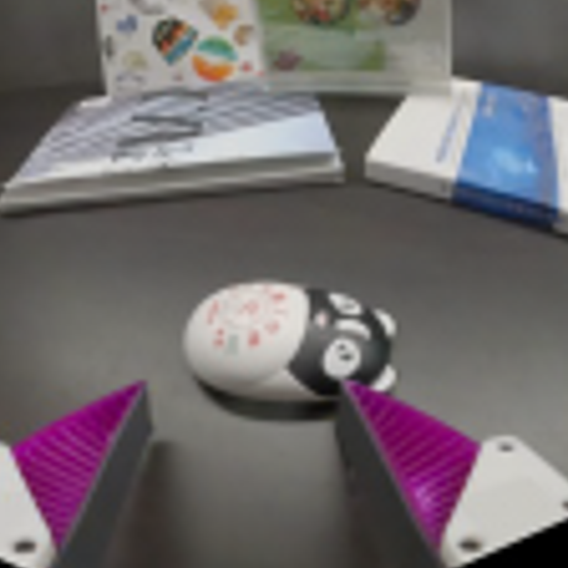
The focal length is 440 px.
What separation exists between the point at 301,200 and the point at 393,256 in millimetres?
89

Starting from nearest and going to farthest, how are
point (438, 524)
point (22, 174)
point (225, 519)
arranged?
point (438, 524)
point (225, 519)
point (22, 174)

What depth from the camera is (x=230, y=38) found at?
476 mm

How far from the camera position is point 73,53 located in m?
0.562

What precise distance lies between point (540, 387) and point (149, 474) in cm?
19.8

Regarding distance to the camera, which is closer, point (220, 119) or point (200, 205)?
point (200, 205)

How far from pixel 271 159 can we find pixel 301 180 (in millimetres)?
29

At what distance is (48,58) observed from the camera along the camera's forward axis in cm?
57.5

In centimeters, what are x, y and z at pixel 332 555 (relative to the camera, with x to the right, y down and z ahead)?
(2.2, 11.3, 15.6)

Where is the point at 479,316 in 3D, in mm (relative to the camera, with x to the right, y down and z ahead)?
(114, 22, 242)

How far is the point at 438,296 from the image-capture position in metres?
0.256

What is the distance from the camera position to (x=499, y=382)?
0.686ft

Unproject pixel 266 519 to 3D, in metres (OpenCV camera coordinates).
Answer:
(-0.005, 0.101, 0.169)

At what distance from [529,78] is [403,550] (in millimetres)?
551

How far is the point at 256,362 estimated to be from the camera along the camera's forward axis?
18.5cm

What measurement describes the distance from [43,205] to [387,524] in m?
0.357

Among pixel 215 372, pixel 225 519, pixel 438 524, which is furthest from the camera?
pixel 215 372

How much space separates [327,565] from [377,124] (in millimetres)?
393

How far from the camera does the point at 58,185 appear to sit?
33.3cm

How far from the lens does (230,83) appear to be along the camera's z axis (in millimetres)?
494

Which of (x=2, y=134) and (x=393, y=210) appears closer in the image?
(x=393, y=210)

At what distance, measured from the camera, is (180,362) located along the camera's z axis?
0.758 feet

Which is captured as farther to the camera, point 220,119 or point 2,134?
point 2,134
